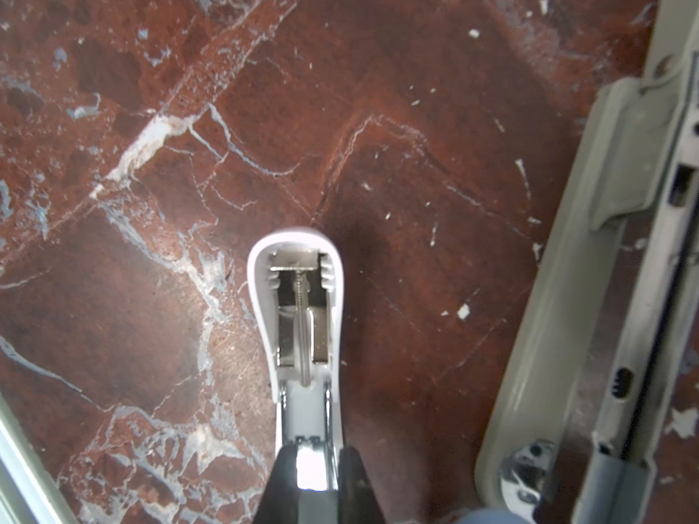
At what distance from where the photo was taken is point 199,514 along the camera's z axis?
133 millimetres

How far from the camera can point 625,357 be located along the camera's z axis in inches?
4.22

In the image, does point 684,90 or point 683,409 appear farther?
point 683,409

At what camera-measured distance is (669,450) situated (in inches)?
5.32

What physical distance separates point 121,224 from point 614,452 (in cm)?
18.5

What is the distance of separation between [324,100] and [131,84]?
0.08m

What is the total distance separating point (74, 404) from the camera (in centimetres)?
13.4

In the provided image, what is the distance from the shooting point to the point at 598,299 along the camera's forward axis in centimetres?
12.2

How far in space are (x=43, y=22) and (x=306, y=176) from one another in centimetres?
13.2

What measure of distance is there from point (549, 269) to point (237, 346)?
0.390ft

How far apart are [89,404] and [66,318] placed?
0.117ft

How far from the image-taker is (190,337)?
0.440 feet

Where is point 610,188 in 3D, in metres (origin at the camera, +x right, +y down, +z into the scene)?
(0.084, -0.022, 0.123)

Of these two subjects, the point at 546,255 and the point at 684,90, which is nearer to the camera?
the point at 684,90

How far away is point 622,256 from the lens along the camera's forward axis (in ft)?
0.37

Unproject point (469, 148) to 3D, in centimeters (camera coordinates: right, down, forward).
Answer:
(4.4, -4.0, 13.6)

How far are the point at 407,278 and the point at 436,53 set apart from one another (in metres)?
0.08

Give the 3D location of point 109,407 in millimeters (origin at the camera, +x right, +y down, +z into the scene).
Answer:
(-101, 57, 134)

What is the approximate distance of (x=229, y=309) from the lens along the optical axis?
0.441ft

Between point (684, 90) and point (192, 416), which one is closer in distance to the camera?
point (684, 90)

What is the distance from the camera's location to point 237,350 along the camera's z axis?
5.28 inches
